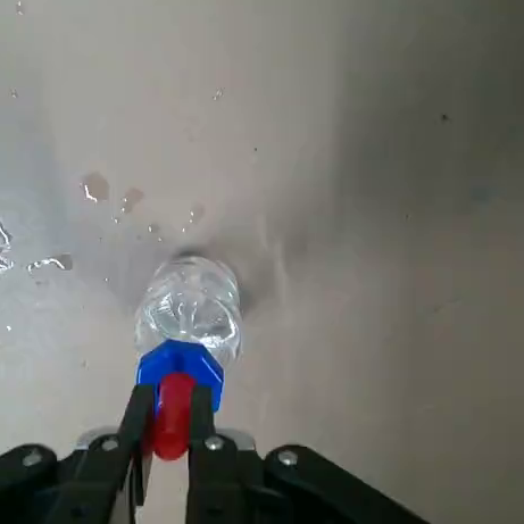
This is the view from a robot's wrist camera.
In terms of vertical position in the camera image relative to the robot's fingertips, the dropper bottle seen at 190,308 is further up.
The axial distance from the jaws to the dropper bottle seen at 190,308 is 2.5 in.
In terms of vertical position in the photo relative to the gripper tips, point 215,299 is further up.
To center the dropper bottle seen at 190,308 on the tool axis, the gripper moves 0.2 in to the right and 0.8 in up.
